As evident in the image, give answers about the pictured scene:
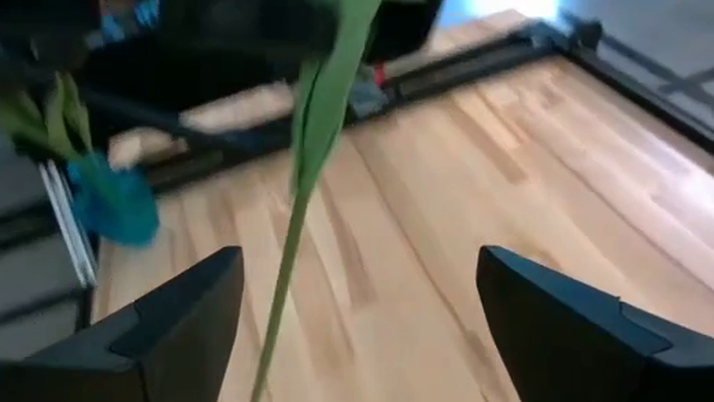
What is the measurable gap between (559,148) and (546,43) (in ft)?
0.720

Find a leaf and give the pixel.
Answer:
(303, 157)

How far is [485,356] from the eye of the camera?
1.331 ft

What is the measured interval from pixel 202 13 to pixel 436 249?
0.385m

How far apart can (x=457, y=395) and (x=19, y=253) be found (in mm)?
614

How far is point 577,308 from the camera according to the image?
0.251 ft

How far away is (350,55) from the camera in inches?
4.92

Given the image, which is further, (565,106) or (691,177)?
(565,106)

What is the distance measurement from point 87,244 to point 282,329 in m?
0.309

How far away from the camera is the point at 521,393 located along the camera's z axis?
0.301 feet

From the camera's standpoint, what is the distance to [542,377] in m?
0.085

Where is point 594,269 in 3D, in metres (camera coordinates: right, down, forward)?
(0.230, 0.067, 0.448)

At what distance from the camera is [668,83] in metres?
1.857

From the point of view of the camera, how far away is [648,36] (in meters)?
2.102

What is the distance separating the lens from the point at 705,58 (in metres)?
1.932

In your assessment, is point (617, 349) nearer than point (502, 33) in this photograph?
Yes

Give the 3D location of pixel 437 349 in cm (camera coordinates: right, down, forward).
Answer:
(7.4, 13.6, 41.7)

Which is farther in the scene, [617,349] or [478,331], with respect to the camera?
[478,331]
